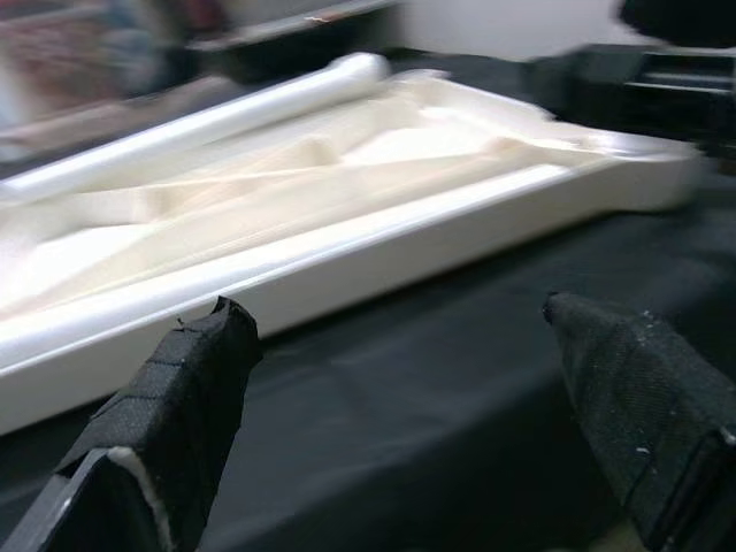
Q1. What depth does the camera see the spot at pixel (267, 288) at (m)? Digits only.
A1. 0.233

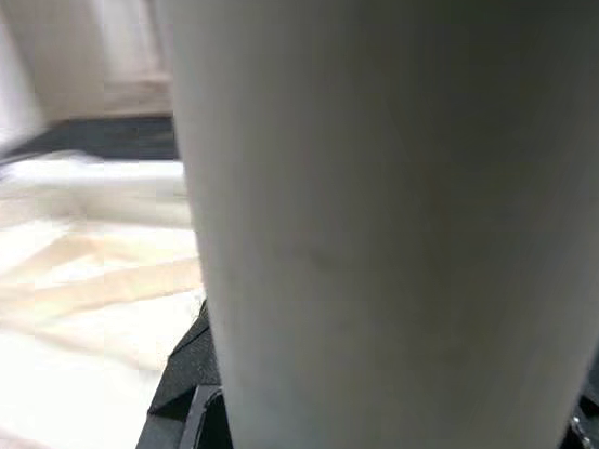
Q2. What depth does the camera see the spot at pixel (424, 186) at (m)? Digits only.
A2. 0.042

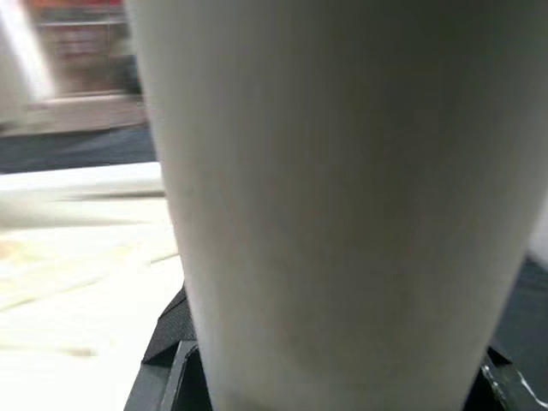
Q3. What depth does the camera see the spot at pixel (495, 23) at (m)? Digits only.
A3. 0.035

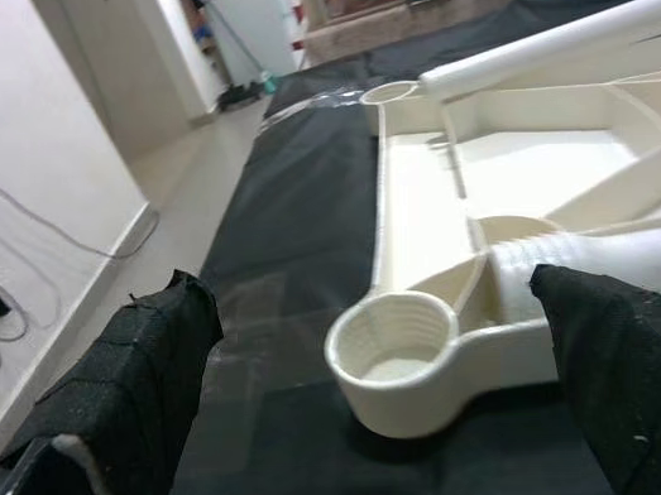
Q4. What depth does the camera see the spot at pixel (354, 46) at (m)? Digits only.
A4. 1.025

